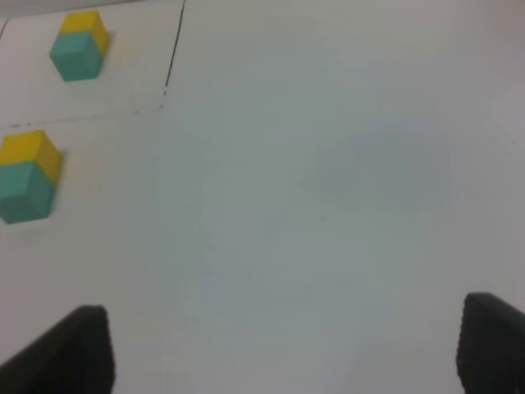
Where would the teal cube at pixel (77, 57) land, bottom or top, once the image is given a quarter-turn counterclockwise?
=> Bottom
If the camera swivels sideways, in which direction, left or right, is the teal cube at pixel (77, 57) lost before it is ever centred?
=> Right
